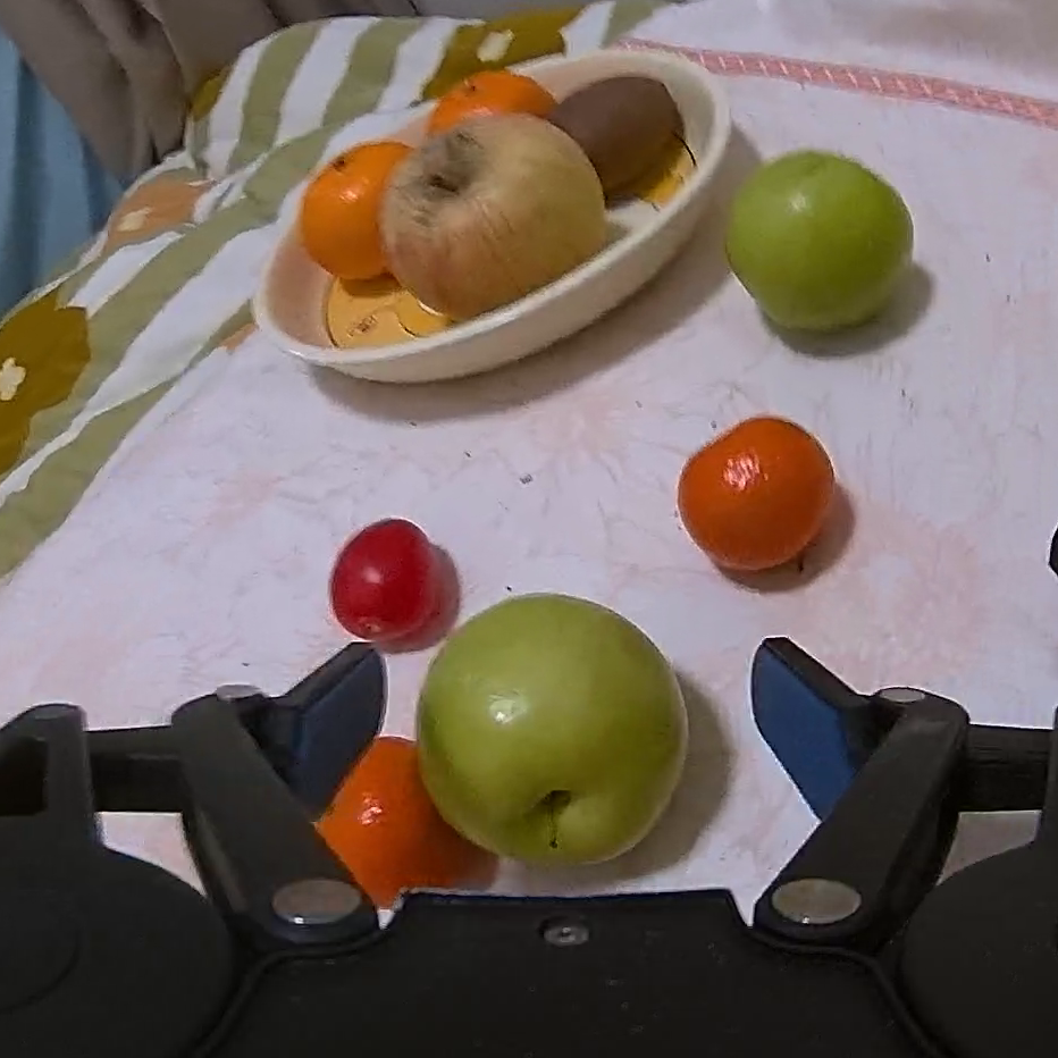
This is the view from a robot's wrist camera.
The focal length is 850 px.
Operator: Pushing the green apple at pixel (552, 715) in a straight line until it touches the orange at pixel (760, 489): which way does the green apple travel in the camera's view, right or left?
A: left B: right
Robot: B: right
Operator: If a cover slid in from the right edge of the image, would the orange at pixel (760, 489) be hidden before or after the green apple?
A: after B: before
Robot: B: before
